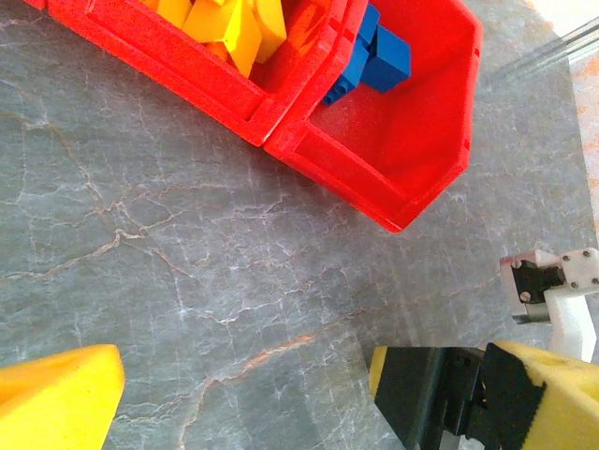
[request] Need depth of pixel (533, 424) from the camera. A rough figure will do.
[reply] Close to 0.07 meters.
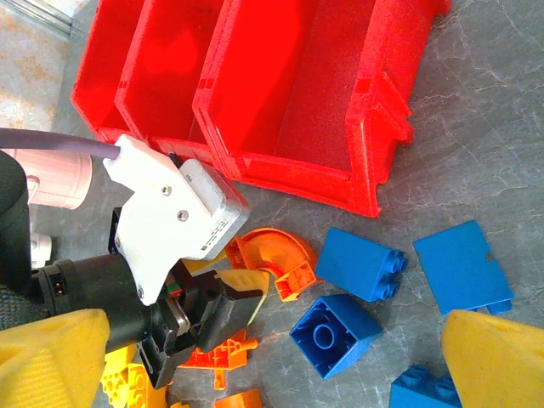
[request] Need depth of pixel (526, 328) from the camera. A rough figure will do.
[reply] Close to 0.08 meters.
